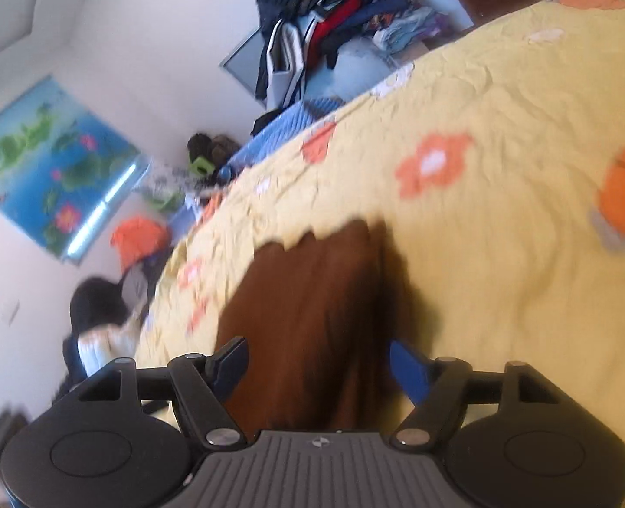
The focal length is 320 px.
Q1. From the camera, how far is the spot at [570, 239] in cm? Format: JSON
A1. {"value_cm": 15.7}

Q2. From the camera, how far is the spot at [162, 350] in cm? Format: JSON
A2. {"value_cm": 57.4}

Q3. From the camera, how far is the spot at [451, 476] in cm? Format: JSON
A3. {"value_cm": 4.3}

Q4. From the camera, how far is the spot at [235, 118] in cm? Format: JSON
A4. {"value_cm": 269.4}

Q5. From the camera, how far is the spot at [539, 130] in cm? Format: JSON
A5. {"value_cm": 21.9}

Q6. From the camera, how far is the spot at [252, 93] in cm? Format: JSON
A6. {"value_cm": 246.1}

